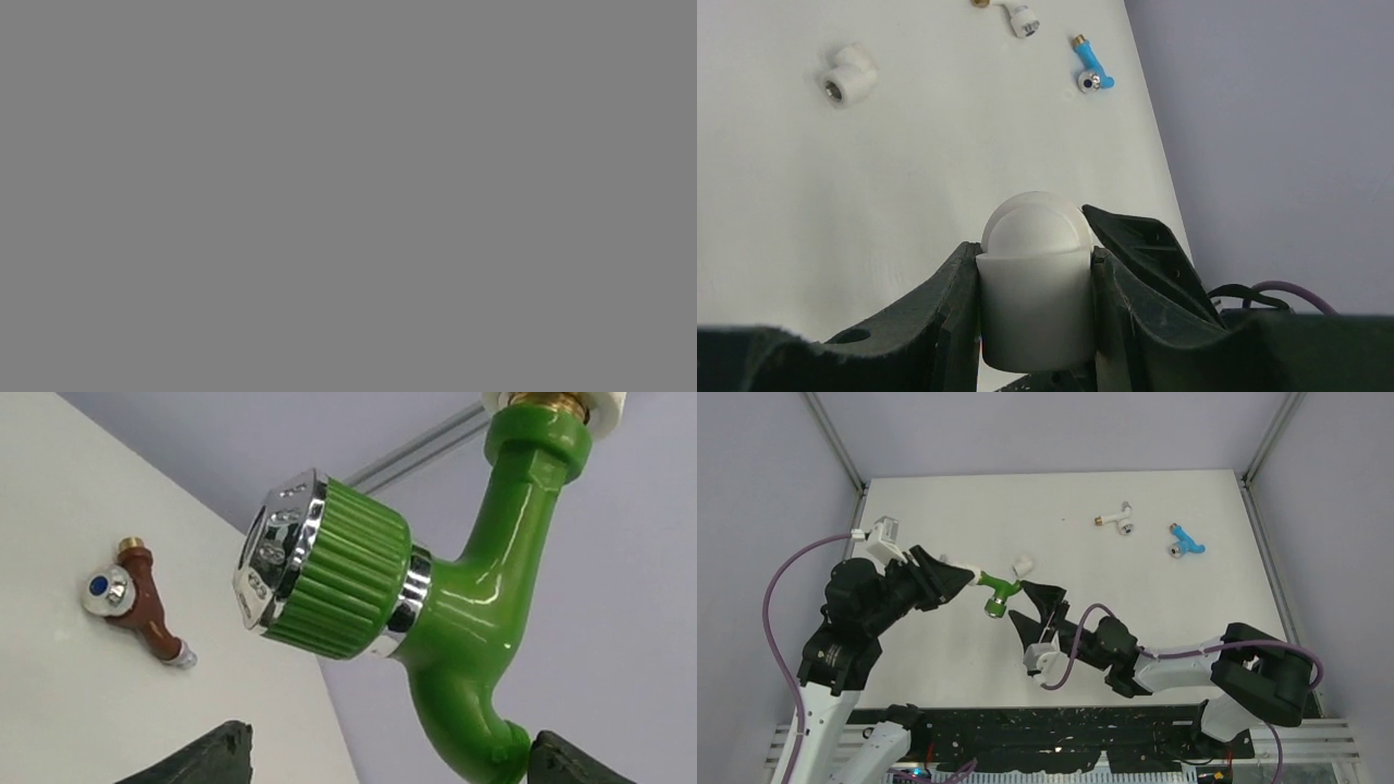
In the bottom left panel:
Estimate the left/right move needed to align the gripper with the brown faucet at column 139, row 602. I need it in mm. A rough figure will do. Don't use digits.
left one hundred eighty-six millimetres
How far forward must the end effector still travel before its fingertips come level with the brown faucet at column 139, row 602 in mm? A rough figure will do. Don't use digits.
two hundred twenty-nine millimetres
